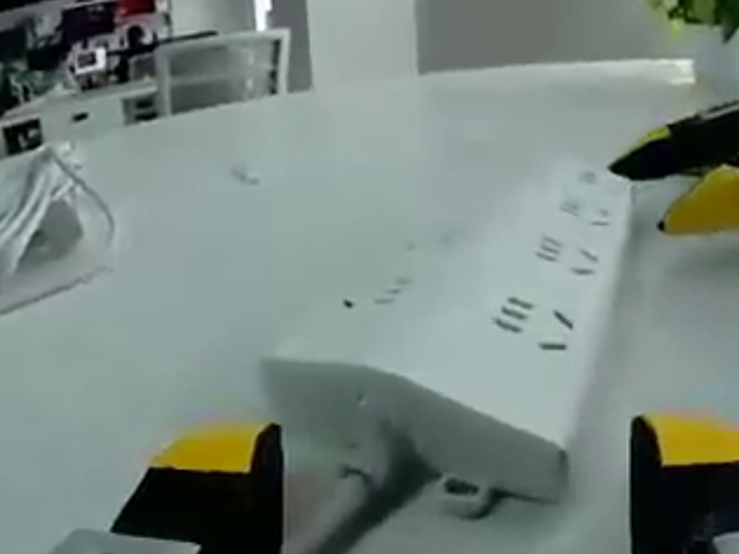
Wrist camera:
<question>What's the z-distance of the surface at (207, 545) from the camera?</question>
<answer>~7.4 cm.</answer>
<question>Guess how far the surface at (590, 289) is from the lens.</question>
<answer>~15.6 cm.</answer>
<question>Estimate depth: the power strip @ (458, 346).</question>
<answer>~13.0 cm.</answer>
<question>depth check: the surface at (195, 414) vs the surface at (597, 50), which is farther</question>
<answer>The surface at (597, 50).</answer>
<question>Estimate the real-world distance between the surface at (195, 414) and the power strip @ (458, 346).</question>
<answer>~9.3 cm.</answer>
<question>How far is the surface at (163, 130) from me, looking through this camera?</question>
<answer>~69.1 cm.</answer>
